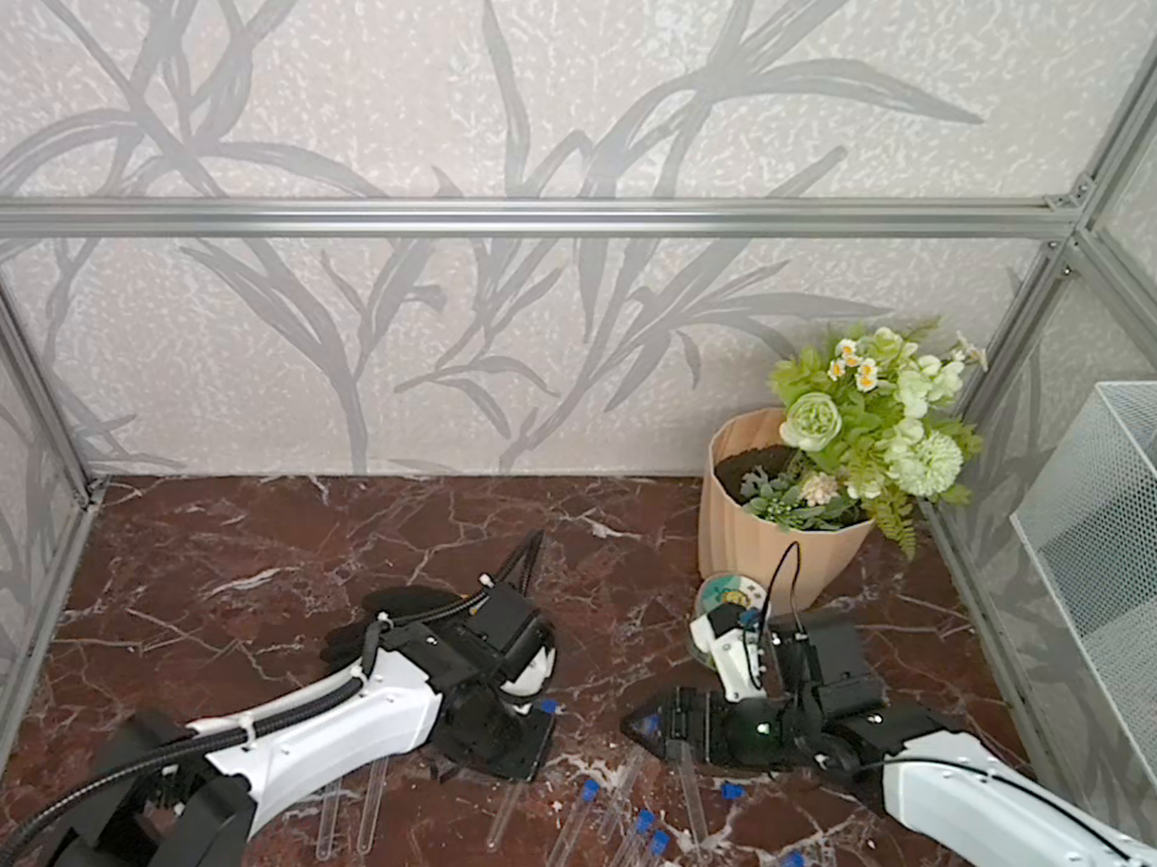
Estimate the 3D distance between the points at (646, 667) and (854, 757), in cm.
41.2
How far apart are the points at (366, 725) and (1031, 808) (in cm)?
40.2
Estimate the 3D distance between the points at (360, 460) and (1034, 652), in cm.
88.8
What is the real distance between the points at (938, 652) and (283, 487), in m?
0.851
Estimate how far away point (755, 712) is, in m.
0.760
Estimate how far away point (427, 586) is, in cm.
112.1
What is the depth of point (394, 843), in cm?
90.9
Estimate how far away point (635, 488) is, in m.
1.227
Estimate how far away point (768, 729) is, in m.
0.744
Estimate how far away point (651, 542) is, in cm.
116.7
